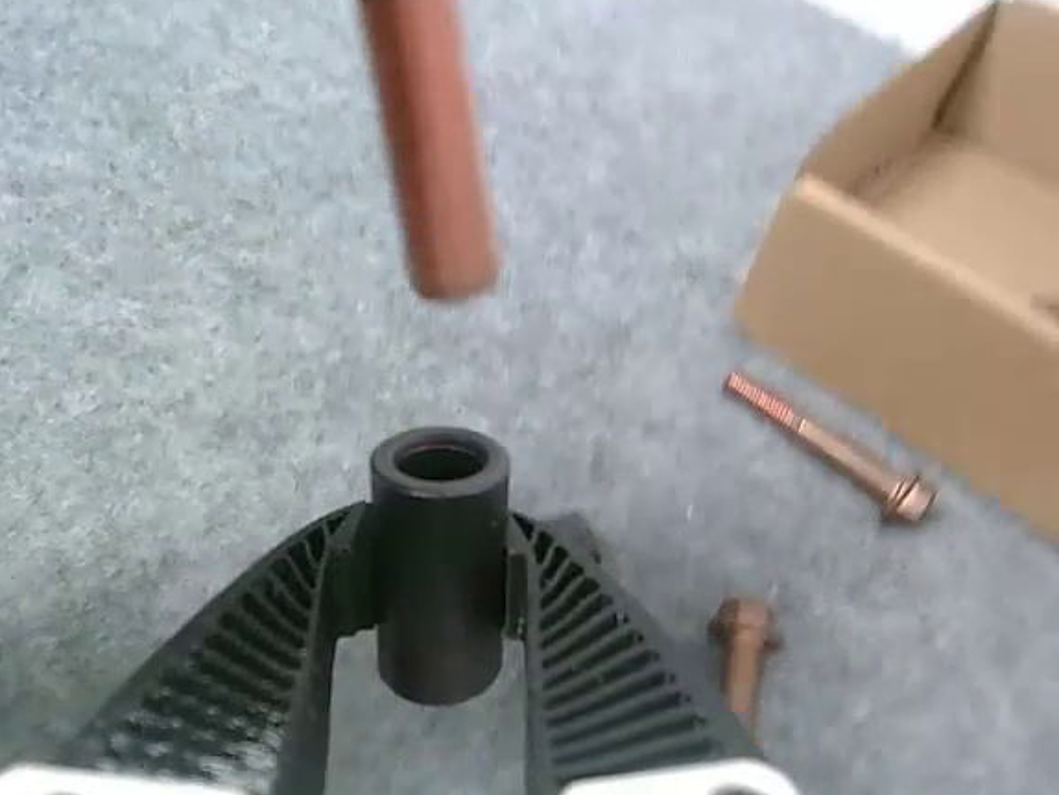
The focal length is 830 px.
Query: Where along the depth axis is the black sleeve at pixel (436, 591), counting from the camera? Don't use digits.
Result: twelve centimetres
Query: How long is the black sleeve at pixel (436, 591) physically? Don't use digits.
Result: four centimetres
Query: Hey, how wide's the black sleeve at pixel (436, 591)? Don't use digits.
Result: two centimetres
